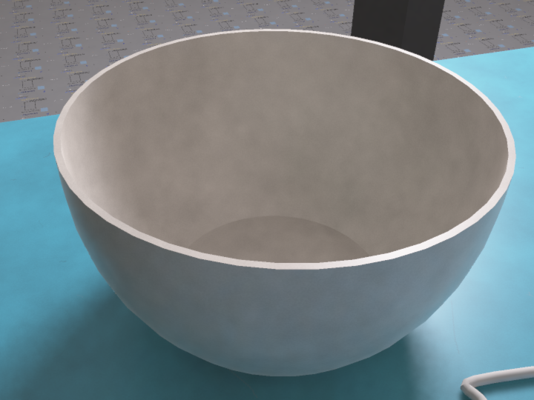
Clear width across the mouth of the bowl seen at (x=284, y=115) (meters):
0.243
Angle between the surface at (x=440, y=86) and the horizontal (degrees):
89
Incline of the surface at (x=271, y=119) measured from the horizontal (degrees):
72
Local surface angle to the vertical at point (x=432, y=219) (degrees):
25
